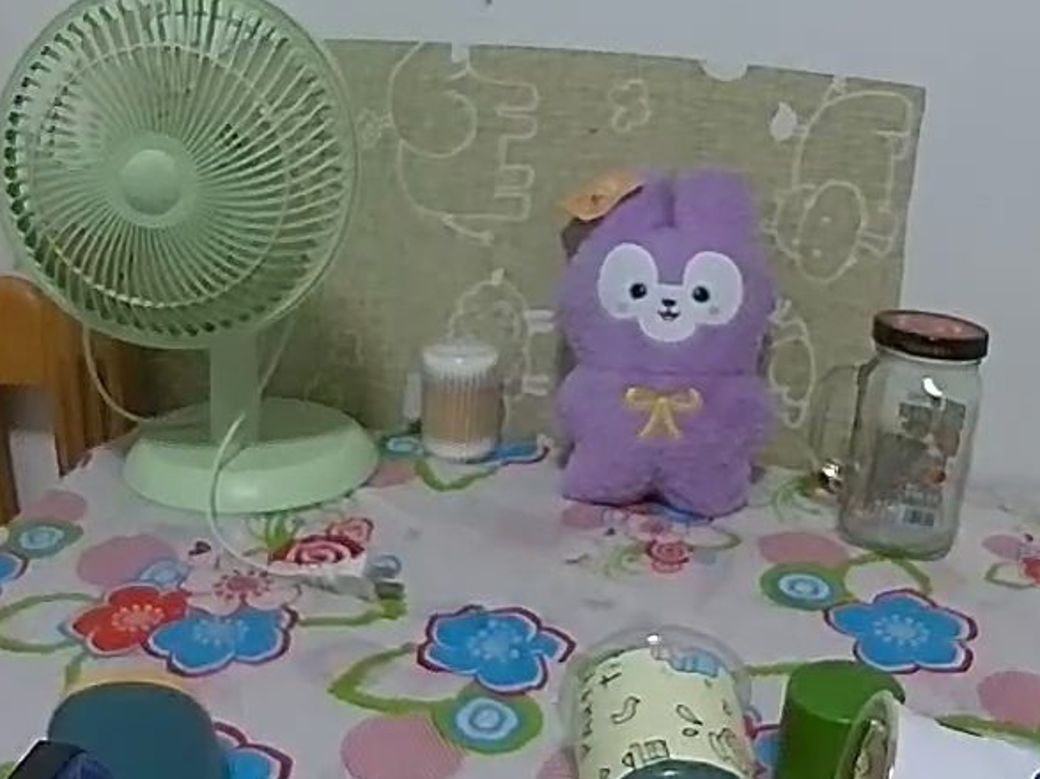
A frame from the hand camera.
Input: So which is further, the purple plush toy or the green fan?
Output: The purple plush toy.
Input: Along whichever side is longest, how long is the purple plush toy?
Output: 218 millimetres.
Input: Can you estimate how wide the purple plush toy actually is?
Output: 129 millimetres.
